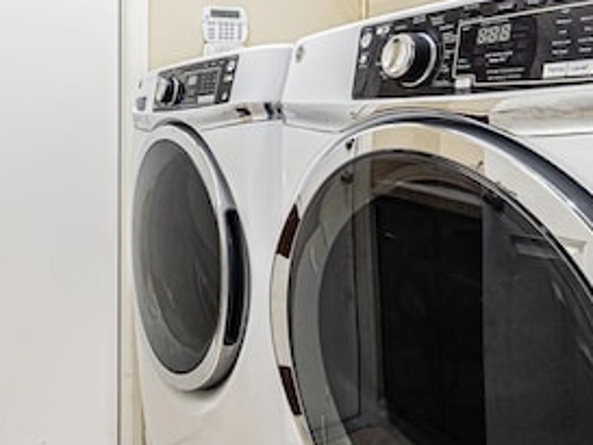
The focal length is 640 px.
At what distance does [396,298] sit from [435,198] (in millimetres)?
156

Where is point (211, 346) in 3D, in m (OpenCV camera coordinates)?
(-0.17, 0.23, 1.23)

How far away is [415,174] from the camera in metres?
0.80

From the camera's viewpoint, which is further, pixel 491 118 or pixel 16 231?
pixel 16 231

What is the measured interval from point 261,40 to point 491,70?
136 centimetres

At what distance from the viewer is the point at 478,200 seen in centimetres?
73

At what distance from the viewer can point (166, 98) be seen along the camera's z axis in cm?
138

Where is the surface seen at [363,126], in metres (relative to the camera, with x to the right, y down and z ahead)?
(0.08, -0.13, 0.85)

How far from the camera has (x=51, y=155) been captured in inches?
65.9

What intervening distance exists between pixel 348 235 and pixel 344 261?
0.04 m

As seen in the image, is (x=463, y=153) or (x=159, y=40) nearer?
(x=463, y=153)

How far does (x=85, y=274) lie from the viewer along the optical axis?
69.5 inches

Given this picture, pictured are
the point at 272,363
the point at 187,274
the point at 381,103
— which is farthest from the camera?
the point at 187,274

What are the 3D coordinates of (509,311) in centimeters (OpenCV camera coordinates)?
(21, 9, 74)

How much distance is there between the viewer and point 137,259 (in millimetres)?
1602

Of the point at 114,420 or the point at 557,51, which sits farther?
the point at 114,420

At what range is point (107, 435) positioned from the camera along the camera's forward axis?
185 centimetres

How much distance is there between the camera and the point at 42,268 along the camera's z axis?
1.70 m

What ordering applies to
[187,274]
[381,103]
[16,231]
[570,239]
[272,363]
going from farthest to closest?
[16,231] → [187,274] → [272,363] → [381,103] → [570,239]

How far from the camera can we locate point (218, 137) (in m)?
1.19

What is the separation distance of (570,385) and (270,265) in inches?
19.2

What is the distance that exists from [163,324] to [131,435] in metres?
0.56

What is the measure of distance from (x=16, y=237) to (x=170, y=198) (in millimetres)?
547
